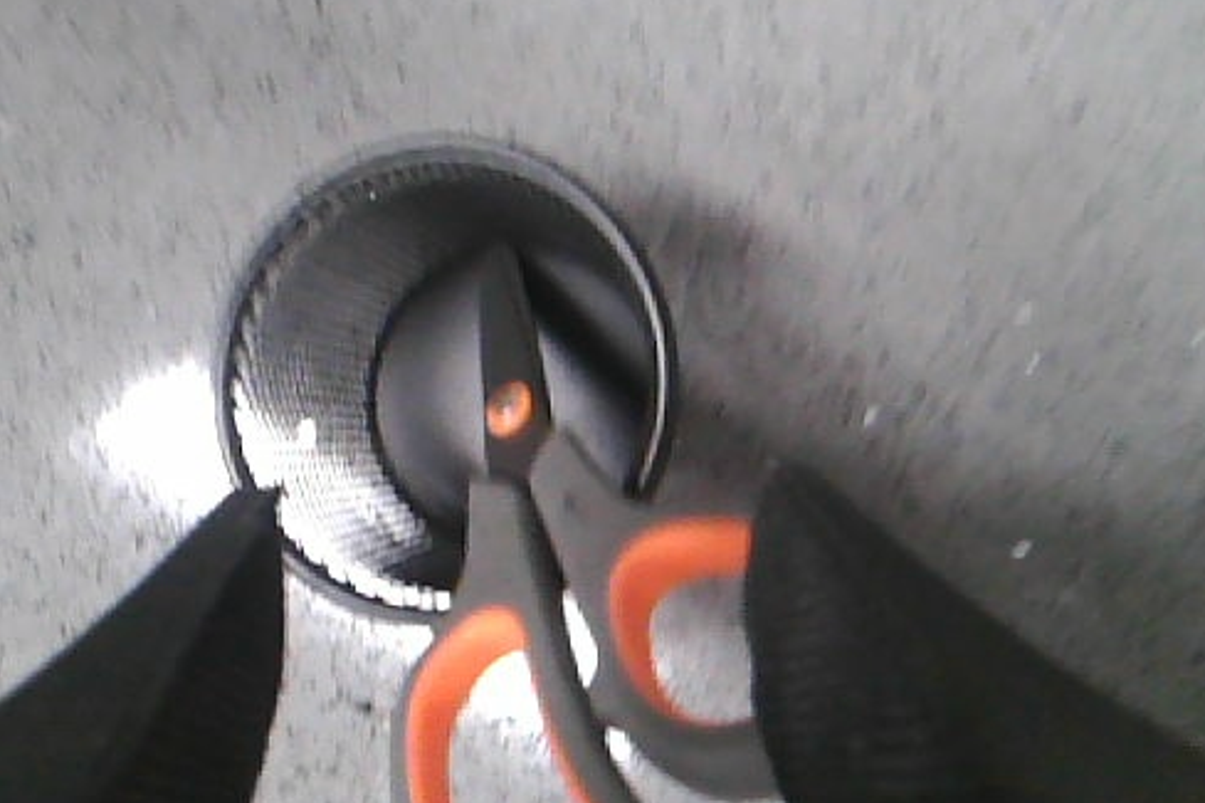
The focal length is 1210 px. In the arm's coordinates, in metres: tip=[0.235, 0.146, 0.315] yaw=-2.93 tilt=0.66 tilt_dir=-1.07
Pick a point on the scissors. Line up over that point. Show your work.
Scissors: at (551, 532)
Going straight down, the gripper lands at: (613, 562)
Gap right in the picture ≈ -0.010 m
Gap up in the picture ≈ 0.004 m
Picture right, in the arm's axes = (cos(yaw), sin(yaw)) = (cos(-2.93), sin(-2.93)) = (-0.978, -0.210)
Picture up, in the arm's axes = (-sin(yaw), cos(yaw)) = (0.210, -0.978)
Move = gap right × picture right + gap up × picture up = -0.010 × (-0.978, -0.210) + 0.004 × (0.210, -0.978) = (0.011, -0.002) m
New position = tip + move = (0.235, 0.146) + (0.011, -0.002) = (0.246, 0.144) m
Distance to move = √(0.011² + (-0.002)²) = 0.011 m
Lined up already (within 0.02 m)? 0.011 < 0.02, so yes
